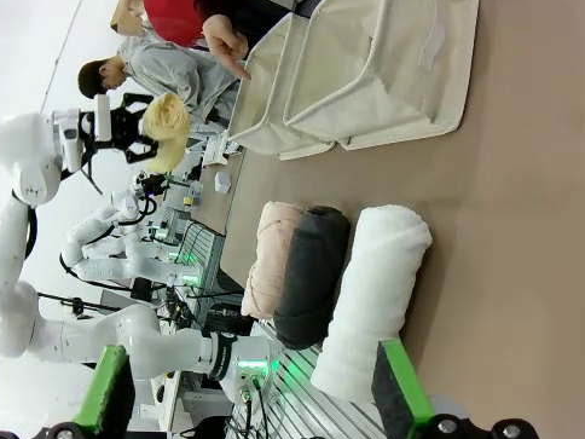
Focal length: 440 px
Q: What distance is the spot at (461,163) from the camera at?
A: About 0.459 m.
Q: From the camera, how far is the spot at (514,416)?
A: The depth is 0.309 m.
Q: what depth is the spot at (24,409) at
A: Roughly 3.273 m from the viewpoint.
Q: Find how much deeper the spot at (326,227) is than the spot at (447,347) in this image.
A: 0.196 m, approximately.
